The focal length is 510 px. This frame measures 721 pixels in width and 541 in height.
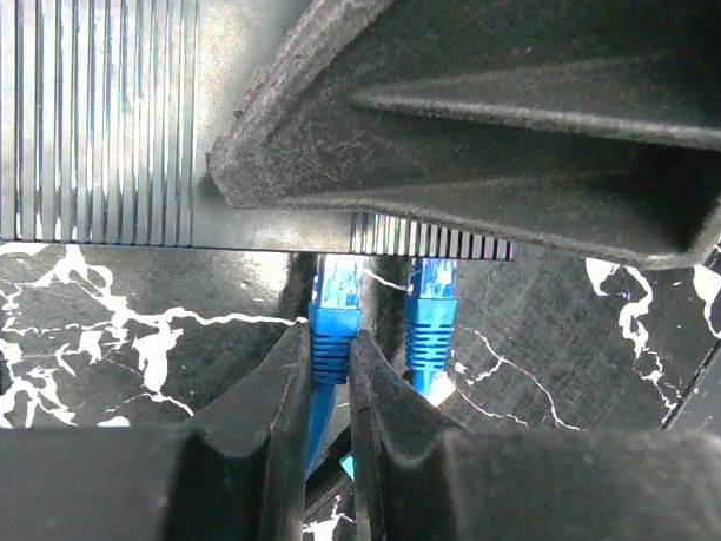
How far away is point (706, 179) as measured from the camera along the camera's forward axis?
6.9 cm

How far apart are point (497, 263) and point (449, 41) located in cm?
12.4

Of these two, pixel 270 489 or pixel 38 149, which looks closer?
pixel 270 489

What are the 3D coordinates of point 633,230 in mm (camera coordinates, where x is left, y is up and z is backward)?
(-40, 6, -77)

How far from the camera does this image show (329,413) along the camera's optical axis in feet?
0.470

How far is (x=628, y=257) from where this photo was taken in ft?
0.251

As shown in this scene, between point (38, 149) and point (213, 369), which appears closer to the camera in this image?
point (38, 149)

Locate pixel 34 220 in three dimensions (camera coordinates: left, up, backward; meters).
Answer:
(0.069, 0.010, -0.103)

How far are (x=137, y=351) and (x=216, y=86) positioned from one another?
0.075 meters

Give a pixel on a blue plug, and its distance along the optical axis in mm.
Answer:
[336, 307], 136 mm

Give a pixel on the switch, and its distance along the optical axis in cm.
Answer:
[83, 118], 10.3 cm

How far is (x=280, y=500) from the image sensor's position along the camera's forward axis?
7.2 cm

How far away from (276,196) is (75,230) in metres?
0.050

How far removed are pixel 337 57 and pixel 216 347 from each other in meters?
0.102

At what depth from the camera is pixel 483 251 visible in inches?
5.73

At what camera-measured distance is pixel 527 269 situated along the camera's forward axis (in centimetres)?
18.5

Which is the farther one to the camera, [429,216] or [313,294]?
[313,294]

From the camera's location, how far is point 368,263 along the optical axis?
16.0cm

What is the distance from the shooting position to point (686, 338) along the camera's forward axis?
223mm
